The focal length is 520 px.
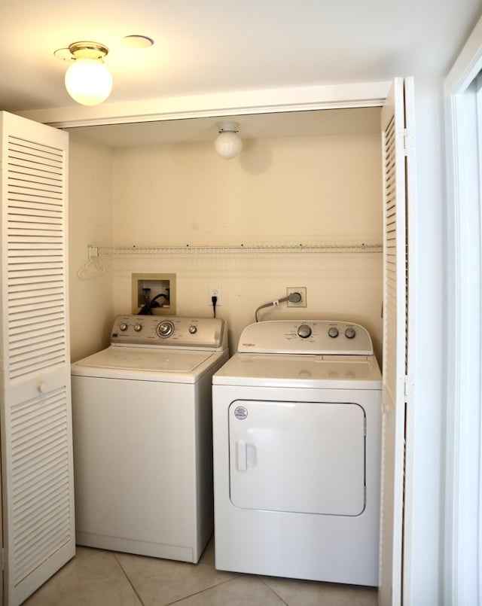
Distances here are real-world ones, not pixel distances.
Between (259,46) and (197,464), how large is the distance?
1.68 meters

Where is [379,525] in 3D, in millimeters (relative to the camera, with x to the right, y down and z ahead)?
(554, 889, 2070)

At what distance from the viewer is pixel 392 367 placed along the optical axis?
1.73 m

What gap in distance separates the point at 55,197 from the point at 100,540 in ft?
5.26

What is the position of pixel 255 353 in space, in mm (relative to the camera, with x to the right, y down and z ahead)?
(75, 256, 2639)

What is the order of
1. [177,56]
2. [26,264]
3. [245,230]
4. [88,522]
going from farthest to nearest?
[245,230] > [88,522] > [26,264] > [177,56]

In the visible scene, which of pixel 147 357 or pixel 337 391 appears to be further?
pixel 147 357

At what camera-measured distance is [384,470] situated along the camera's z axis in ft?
6.40

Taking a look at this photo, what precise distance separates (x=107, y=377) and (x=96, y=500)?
599 mm

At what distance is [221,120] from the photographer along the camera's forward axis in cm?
235

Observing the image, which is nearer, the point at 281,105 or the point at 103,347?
the point at 281,105

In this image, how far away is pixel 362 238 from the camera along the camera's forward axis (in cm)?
276

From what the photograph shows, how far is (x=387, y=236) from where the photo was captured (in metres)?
1.85

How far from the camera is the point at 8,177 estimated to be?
1.96 m

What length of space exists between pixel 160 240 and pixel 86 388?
1.01m

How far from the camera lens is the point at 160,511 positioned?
7.69 ft

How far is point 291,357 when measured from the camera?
2561 millimetres

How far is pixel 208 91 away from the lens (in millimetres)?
2107

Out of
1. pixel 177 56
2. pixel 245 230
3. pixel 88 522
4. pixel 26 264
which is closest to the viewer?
pixel 177 56

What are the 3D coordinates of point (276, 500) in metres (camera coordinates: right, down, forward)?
(0.15, 0.83, 2.17)

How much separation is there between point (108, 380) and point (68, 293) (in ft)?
1.41

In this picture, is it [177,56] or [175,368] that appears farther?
[175,368]

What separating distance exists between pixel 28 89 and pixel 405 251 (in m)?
1.57
